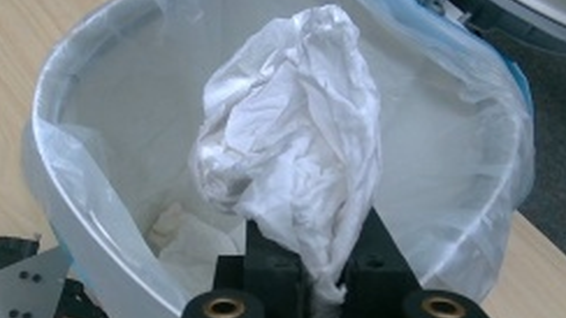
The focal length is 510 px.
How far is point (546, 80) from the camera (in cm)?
139.2
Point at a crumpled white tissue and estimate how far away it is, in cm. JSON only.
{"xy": [293, 135], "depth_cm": 9.5}
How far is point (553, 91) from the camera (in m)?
1.375
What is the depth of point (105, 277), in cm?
19.0
